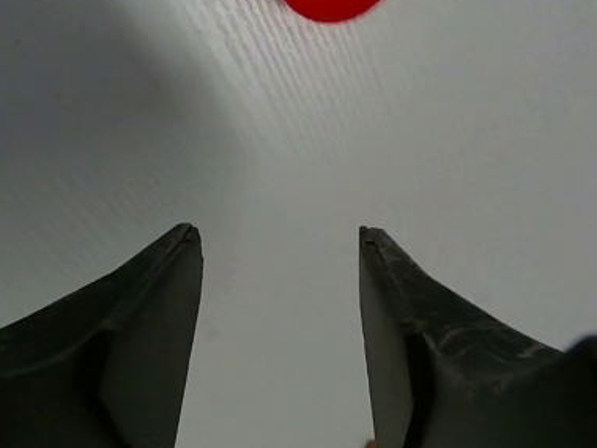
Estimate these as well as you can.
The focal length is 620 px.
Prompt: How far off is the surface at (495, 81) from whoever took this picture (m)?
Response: 0.231 meters

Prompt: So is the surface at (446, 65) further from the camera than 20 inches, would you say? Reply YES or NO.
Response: NO

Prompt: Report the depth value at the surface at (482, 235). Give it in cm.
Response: 26.9 centimeters

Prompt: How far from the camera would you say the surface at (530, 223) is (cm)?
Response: 27.4 centimeters

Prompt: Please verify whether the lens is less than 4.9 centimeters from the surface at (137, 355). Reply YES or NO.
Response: NO

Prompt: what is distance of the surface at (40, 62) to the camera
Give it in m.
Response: 0.178 meters

